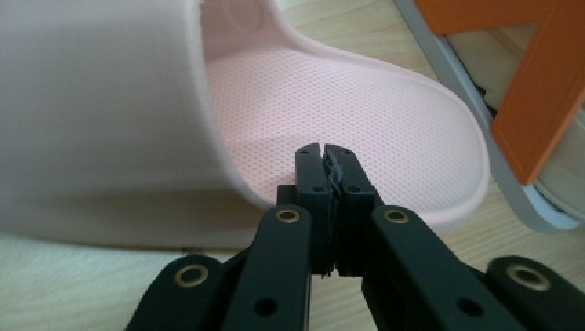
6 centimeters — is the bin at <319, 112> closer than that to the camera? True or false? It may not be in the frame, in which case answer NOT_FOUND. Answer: NOT_FOUND
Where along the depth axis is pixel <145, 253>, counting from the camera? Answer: 11.4 centimeters.
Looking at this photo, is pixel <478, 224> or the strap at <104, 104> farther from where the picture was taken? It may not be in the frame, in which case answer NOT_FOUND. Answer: Pixel <478, 224>.
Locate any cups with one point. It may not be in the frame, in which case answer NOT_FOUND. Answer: NOT_FOUND
